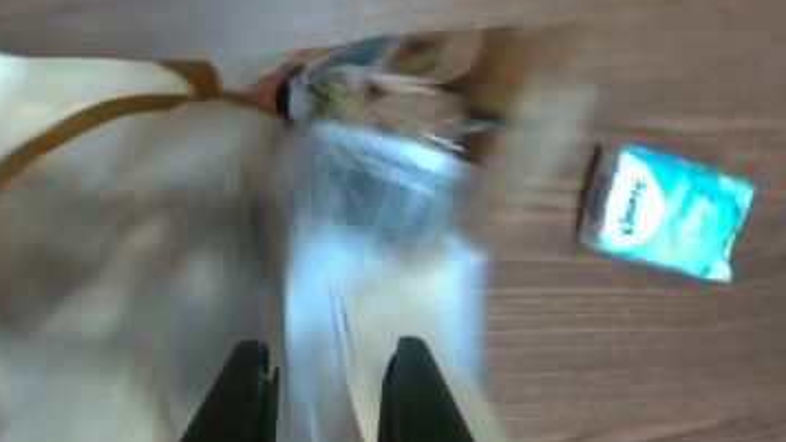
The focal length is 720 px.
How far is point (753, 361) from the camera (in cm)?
39.0
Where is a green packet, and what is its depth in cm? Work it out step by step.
Location: (663, 206)
Opposite edges: (587, 191), (737, 230)
Apparent size = √((737 − 587)² + (230 − 191)²) = 155 px
Real size ≈ 7.5 cm
Depth = focal length × real size / apparent size = 720 × 7.5 / 155 = 34.8 cm
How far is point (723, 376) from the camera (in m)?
0.388
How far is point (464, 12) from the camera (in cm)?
36.5
